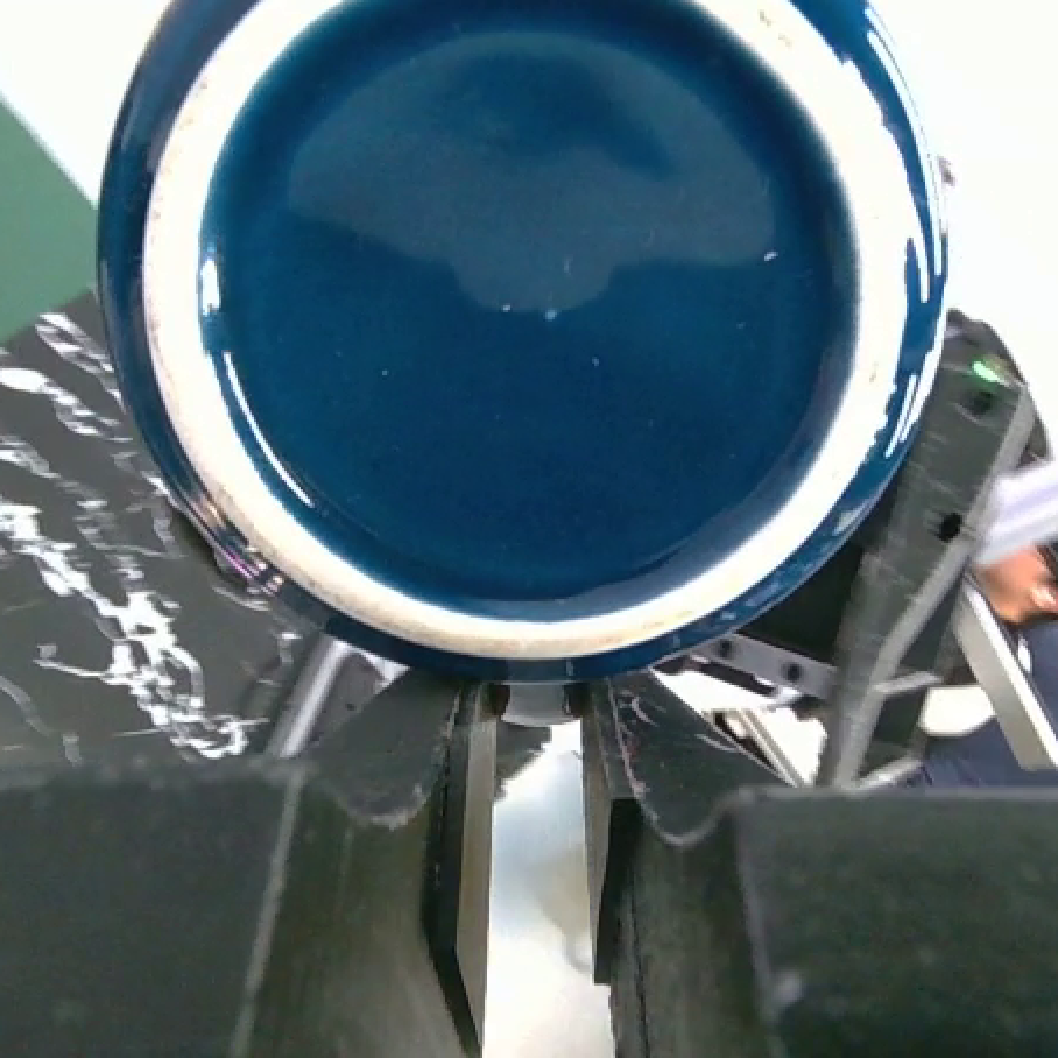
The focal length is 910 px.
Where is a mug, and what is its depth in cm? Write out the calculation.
Location: (523, 255)
Edge pixels: (106, 311), (942, 311)
Size in the image = 942 - 106 = 836 px
Actual size ≈ 7.6 cm
Distance from the camera = focal length × actual size / size in the image = 910 × 7.6 / 836 = 8.3 cm
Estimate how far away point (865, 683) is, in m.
0.19
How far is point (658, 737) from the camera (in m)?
0.09
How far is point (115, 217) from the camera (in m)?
0.08
